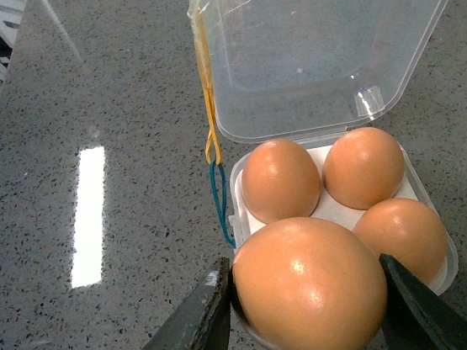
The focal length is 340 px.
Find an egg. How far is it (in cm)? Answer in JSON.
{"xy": [310, 290], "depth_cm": 8.1}
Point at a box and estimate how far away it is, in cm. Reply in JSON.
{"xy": [450, 268], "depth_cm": 15.0}
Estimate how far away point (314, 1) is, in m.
0.142
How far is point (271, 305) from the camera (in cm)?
8.3
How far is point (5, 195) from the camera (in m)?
0.226
